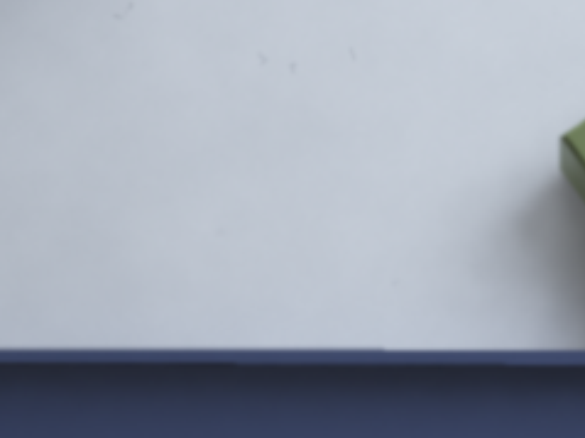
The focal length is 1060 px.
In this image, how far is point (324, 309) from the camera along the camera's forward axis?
0.185 m

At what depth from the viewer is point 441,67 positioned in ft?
0.624

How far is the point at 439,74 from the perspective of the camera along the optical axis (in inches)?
7.48

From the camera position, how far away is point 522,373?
17.2 cm

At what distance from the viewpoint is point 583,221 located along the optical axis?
17.8 centimetres

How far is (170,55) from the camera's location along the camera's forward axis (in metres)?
0.203
